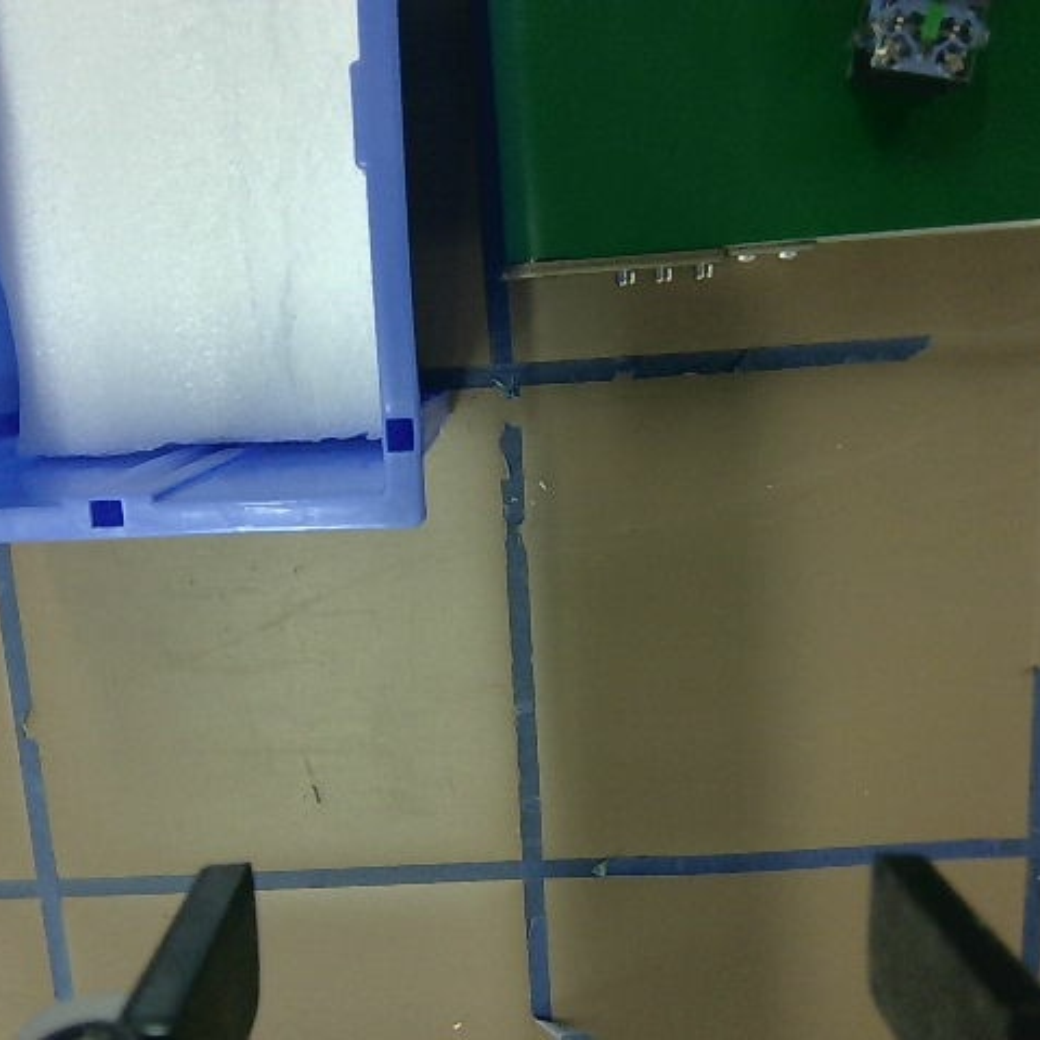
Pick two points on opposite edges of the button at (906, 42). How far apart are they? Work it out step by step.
Physical span ~ 4.5 cm
Edge pixels: (856, 42), (986, 42)
Span in pixels = 986 - 856 = 130 px
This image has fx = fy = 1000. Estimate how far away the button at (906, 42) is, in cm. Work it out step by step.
Depth = focal length * physical span / span in pixels = 1000 * 4.5 / 130 = 34.6 cm
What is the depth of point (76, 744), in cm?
48.6
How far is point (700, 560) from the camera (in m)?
0.458
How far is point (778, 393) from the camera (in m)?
0.443
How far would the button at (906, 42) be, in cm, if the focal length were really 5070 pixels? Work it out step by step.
Depth = focal length * physical span / span in pixels = 5070 * 4.5 / 130 = 175.5 cm
